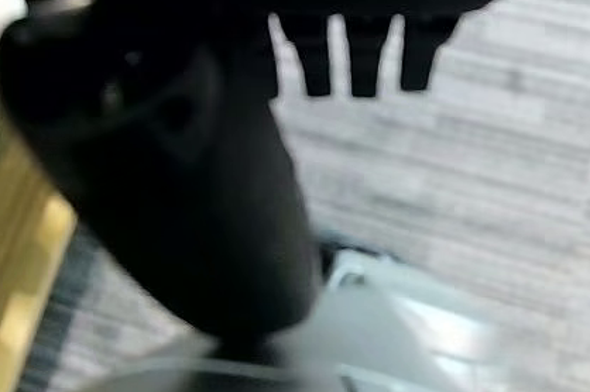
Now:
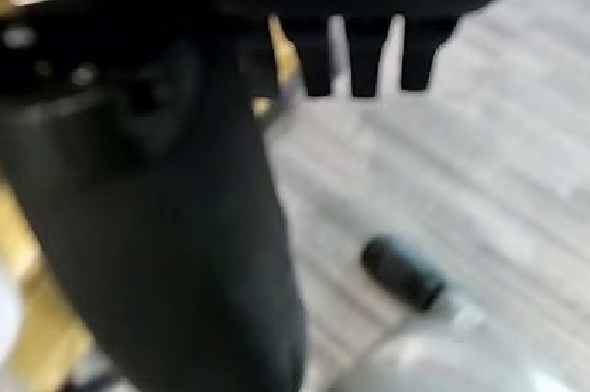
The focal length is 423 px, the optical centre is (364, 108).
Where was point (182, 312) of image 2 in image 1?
on the gripper
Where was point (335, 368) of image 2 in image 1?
hidden
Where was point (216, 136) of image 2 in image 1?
on the gripper
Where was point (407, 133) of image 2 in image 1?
hidden
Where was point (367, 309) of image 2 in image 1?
hidden
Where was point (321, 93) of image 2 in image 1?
on the gripper
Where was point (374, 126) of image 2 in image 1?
hidden
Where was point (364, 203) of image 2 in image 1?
hidden
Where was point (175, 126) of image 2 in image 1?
on the gripper
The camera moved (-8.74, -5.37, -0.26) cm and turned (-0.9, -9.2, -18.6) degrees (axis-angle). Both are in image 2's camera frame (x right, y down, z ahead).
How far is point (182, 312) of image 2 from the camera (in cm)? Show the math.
In image 1: it moves with the camera, so can't triangulate
Depth by eye ≈ 9.8 cm
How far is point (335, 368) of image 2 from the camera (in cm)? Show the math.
In image 1: hidden, so can't triangulate
Depth by eye ≈ 52.2 cm
